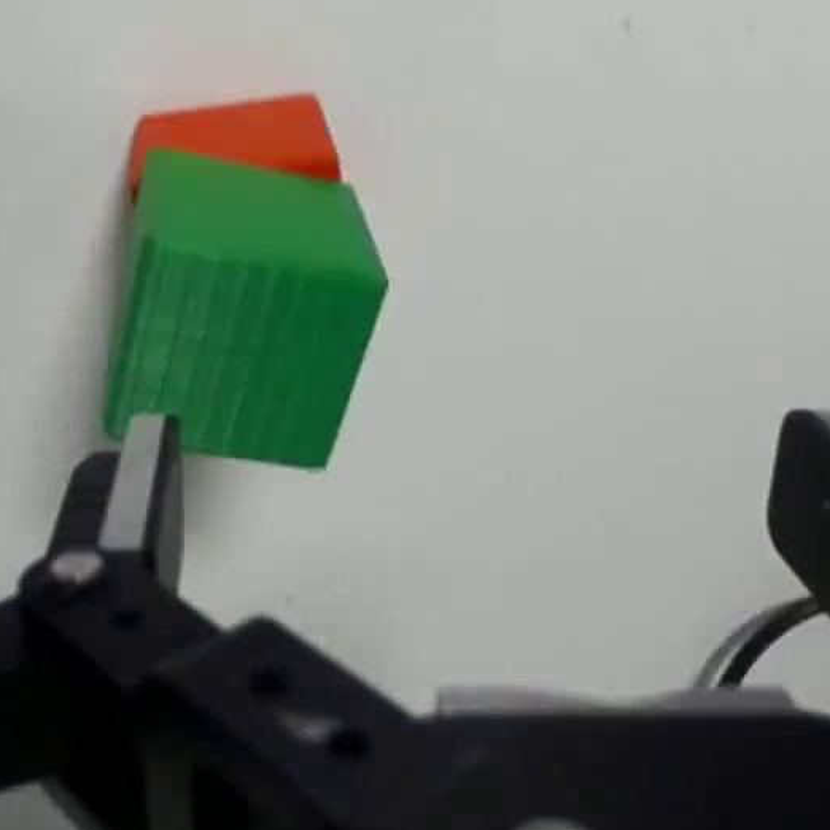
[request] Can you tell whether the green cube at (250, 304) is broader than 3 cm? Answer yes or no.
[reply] Yes.
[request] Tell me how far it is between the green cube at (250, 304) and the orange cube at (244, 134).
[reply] Approx. 2.9 in.
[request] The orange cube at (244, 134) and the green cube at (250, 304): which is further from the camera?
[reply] The orange cube.
